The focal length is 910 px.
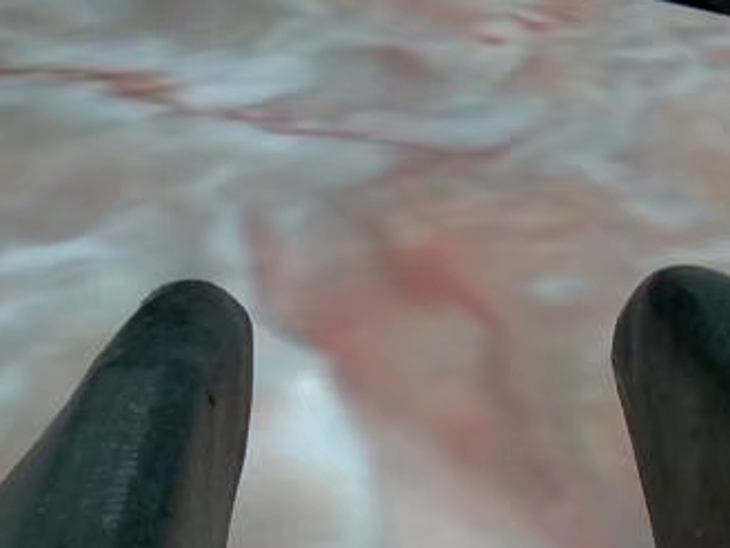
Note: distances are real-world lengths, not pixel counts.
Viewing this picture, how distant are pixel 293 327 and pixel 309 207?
5.4 cm

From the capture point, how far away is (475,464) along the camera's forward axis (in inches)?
7.01

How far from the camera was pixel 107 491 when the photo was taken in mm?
63

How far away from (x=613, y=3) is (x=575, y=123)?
117 mm

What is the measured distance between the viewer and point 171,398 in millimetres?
74

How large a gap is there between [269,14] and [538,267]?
21.0 cm

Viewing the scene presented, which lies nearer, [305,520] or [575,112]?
[305,520]

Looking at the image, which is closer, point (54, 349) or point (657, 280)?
point (657, 280)

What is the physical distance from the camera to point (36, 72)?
1.136ft

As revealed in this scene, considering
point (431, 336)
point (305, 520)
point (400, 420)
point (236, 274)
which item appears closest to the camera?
point (305, 520)

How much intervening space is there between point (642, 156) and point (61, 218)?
0.574 ft

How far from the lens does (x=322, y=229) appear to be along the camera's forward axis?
249mm

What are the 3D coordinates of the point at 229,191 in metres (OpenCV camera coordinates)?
(-0.040, -0.024, 0.267)

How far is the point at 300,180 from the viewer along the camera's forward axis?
0.889ft

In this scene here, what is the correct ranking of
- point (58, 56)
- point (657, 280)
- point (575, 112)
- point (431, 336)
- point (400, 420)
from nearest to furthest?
point (657, 280) < point (400, 420) < point (431, 336) < point (575, 112) < point (58, 56)

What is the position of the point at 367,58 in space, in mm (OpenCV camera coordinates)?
(1, -83, 345)

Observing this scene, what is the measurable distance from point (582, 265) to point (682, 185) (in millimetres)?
53

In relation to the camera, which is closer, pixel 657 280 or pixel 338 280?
pixel 657 280

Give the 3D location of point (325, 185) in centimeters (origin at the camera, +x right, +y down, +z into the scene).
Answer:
(-1.2, -2.6, 26.8)

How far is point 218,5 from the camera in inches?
15.75

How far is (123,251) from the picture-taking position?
24.3 cm

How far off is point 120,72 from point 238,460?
27.5cm

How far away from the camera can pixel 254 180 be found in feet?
0.891
